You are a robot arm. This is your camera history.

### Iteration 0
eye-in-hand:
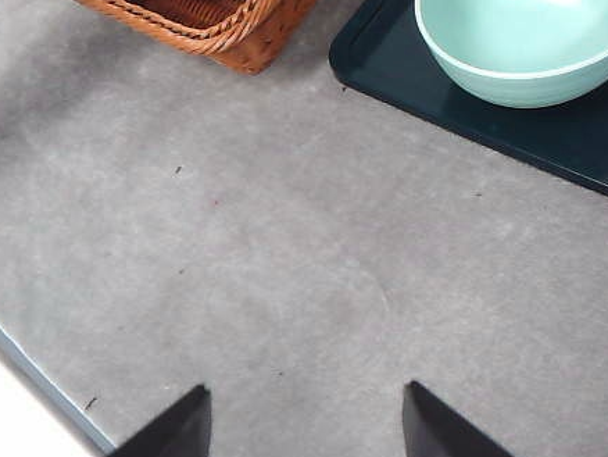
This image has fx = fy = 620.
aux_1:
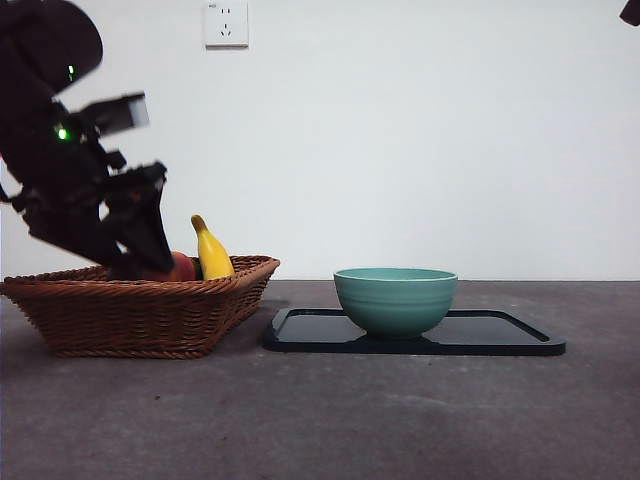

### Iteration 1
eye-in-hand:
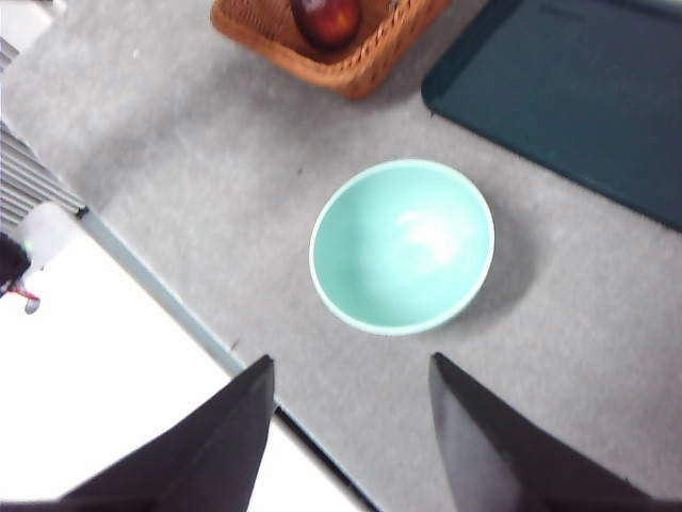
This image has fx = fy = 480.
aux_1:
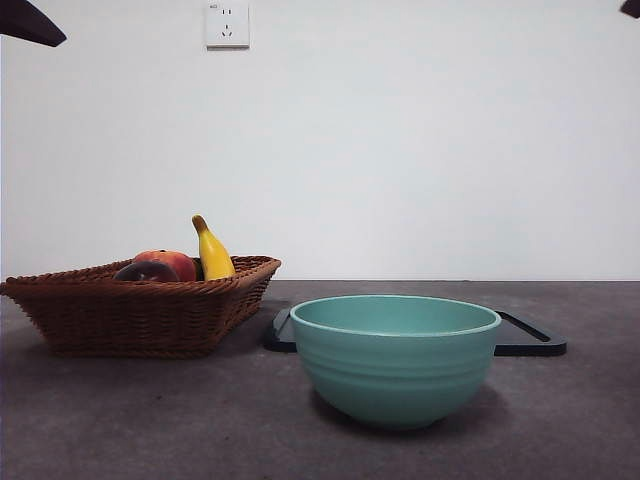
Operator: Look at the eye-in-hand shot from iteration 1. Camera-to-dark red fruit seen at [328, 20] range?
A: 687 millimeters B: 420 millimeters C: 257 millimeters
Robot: B: 420 millimeters
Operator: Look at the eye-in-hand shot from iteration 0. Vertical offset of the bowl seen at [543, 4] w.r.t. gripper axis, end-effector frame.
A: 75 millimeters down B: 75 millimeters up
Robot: B: 75 millimeters up
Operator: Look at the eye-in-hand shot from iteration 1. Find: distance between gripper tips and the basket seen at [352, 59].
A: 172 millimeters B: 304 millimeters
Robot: B: 304 millimeters
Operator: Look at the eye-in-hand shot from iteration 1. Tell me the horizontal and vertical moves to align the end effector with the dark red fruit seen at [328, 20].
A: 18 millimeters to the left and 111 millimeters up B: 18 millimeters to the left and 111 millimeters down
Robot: A: 18 millimeters to the left and 111 millimeters up
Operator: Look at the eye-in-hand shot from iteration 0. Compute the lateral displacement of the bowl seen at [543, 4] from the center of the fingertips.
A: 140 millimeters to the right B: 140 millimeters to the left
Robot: A: 140 millimeters to the right
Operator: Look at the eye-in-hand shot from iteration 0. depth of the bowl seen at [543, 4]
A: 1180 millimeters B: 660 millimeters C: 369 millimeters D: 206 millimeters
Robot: C: 369 millimeters
